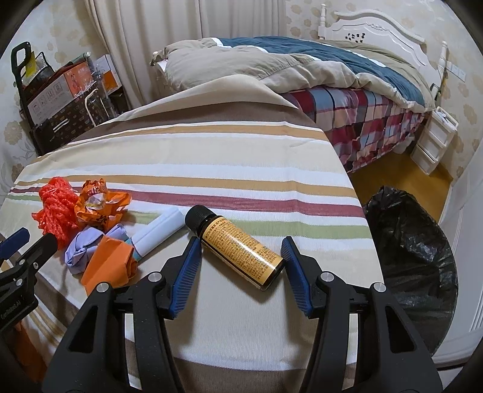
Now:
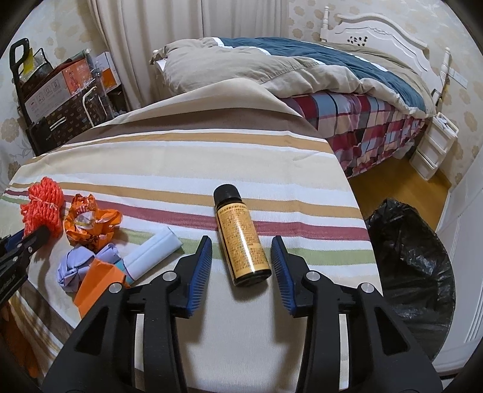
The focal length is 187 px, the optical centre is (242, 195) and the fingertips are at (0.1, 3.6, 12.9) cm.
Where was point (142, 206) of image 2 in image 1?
[150, 191]
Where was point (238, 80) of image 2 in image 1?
[237, 77]
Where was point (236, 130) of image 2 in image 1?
[236, 122]
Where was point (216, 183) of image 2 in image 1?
[219, 168]
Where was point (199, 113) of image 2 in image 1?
[201, 108]
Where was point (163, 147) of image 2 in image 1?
[169, 138]
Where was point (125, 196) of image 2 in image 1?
[133, 183]
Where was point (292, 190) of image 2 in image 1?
[289, 173]
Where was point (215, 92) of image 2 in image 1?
[215, 88]
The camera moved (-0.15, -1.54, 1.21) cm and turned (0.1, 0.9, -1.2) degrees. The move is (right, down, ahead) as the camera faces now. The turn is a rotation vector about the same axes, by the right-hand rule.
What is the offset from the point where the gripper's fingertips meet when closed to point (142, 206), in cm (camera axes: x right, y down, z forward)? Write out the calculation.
Match in image 1: (150, 191)
Lens distortion: too large to triangulate
Depth: about 14.6 cm
Right of the camera: about -8.7 cm
Down from the camera: about 1.0 cm
From the fingertips = (right, down, depth) - fingertips = (-8.7, 1.0, 14.6) - (0.1, 3.6, 12.9) = (-8.8, -2.6, 1.7) cm
If I closed now, would that point be between the fingertips? no
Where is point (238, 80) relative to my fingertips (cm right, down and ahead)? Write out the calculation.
Match in image 1: (237, 77)
Lens distortion: too large to triangulate
Depth: about 20.7 cm
Right of the camera: about -0.5 cm
Down from the camera: about -14.6 cm
From the fingertips = (right, down, depth) - fingertips = (-0.5, -14.6, 20.7) - (0.1, 3.6, 12.9) = (-0.6, -18.2, 7.8) cm
If I closed now, would that point be between the fingertips? no
